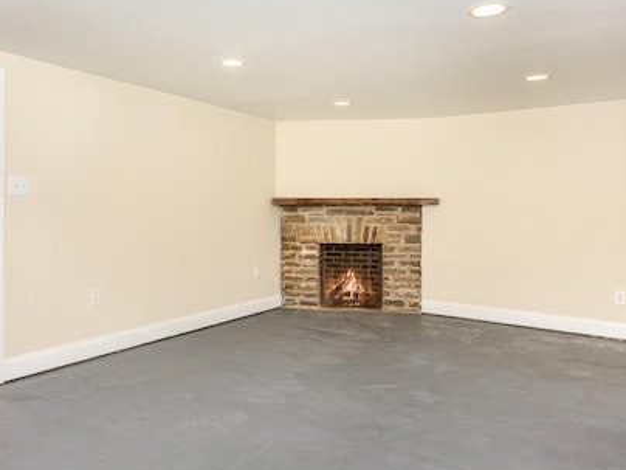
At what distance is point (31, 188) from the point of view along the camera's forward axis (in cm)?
356

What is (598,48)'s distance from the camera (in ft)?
11.4

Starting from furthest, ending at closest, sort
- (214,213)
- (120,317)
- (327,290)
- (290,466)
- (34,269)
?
(327,290) → (214,213) → (120,317) → (34,269) → (290,466)

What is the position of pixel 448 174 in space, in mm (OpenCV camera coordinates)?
(1459, -667, 5999)

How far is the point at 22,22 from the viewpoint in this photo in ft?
9.01

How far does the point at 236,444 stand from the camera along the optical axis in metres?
2.67

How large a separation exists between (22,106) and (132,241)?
4.54 feet

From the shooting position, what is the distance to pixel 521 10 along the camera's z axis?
2760mm

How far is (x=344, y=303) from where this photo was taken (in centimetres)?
640

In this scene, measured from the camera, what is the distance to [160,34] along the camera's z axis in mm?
2994

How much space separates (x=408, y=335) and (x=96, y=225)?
288 centimetres

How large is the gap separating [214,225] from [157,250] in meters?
0.82

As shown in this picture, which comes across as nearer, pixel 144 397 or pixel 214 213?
pixel 144 397

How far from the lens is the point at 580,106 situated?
5.27 meters

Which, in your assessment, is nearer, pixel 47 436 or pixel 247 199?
pixel 47 436

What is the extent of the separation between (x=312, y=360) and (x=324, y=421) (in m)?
1.15

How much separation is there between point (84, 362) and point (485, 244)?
408 cm

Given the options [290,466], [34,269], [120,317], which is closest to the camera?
[290,466]

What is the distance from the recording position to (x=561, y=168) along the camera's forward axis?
5407 millimetres

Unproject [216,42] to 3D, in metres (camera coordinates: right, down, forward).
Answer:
(-0.59, -1.17, 3.16)

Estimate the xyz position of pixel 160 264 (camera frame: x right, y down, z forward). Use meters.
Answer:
(-1.35, 0.26, 4.66)

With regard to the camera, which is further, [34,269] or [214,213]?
[214,213]

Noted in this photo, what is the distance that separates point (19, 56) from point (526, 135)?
4649 mm
